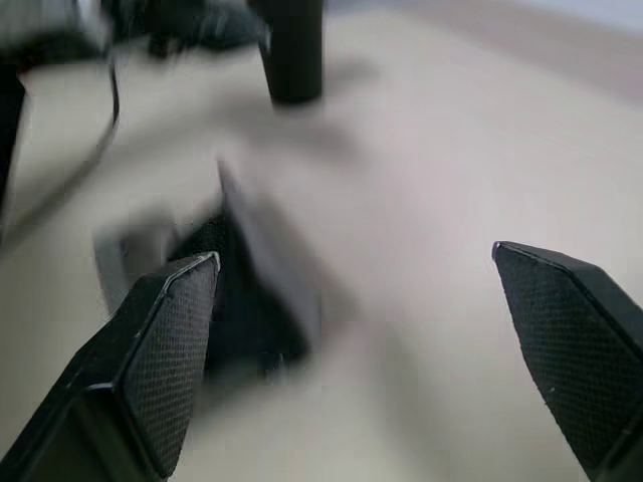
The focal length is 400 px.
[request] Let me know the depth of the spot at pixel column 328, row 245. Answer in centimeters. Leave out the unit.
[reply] 27.3
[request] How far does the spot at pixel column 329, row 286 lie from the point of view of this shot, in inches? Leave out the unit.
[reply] 9.7
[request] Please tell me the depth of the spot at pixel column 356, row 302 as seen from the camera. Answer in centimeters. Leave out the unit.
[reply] 23.5
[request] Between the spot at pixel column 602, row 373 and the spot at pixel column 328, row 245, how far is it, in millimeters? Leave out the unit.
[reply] 215
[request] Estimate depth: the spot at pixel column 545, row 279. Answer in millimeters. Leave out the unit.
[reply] 79
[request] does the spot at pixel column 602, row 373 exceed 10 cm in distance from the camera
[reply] no
